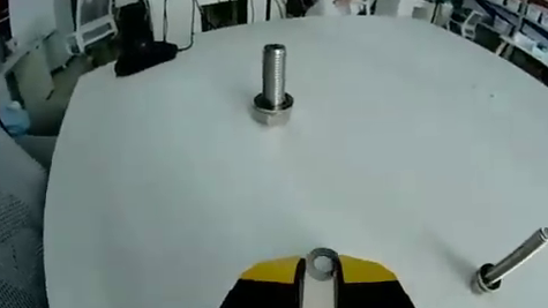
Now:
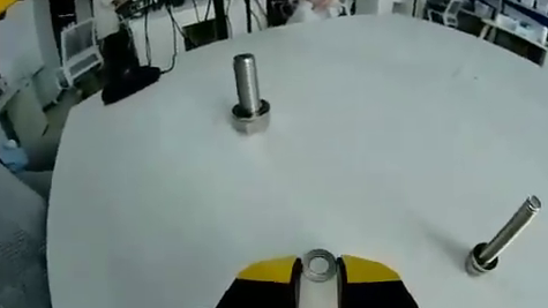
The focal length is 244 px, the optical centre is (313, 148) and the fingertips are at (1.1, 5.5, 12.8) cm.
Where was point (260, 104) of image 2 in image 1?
[284, 97]
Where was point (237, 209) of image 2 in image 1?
[249, 204]
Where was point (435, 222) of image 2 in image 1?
[446, 238]
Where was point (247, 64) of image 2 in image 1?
[277, 55]
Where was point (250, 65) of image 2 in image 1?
[280, 56]
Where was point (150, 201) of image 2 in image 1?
[158, 186]
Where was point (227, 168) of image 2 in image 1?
[244, 160]
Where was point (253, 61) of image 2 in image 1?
[283, 53]
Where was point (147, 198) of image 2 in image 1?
[155, 183]
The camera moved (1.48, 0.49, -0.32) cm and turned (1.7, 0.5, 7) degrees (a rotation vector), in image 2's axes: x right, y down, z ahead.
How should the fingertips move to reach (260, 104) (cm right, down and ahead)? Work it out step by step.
In image 1: (284, 97)
Lens distortion: too large to triangulate
Depth ≈ 21.2 cm
Right of the camera = (x - centre x) * depth / focal length = (260 - 313) * 21.2 / 244 = -4.6 cm
Down from the camera = (y - centre y) * depth / focal length = (104 - 148) * 21.2 / 244 = -3.8 cm
Offset = (right, down, depth) - fingertips = (-4.6, -3.8, 21.2) - (1.1, 5.5, 12.8) = (-5.7, -9.3, 8.4) cm
Would the fingertips close on that exact spot? no
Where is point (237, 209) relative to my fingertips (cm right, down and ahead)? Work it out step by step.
In image 1: (249, 204)
Lens distortion: too large to triangulate
Depth ≈ 15.0 cm
Right of the camera ≈ -5.0 cm
Down from the camera ≈ 4.0 cm
Offset = (right, down, depth) - fingertips = (-5.0, 4.0, 15.0) - (1.1, 5.5, 12.8) = (-6.1, -1.5, 2.2) cm
Would the fingertips close on that exact spot? no
